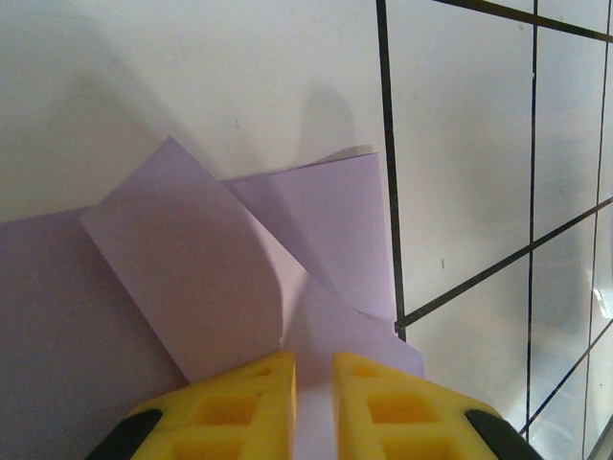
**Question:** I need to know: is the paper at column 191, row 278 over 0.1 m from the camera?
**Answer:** no

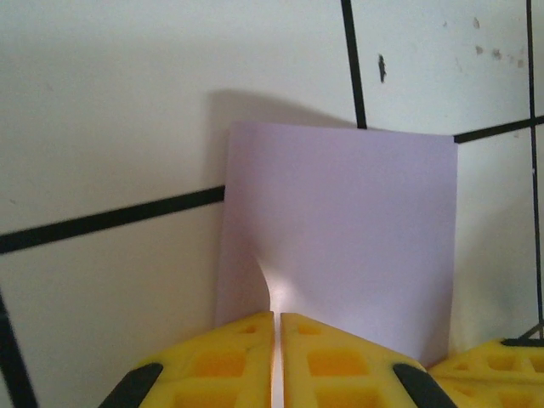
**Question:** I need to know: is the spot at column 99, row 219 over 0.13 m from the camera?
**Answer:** no

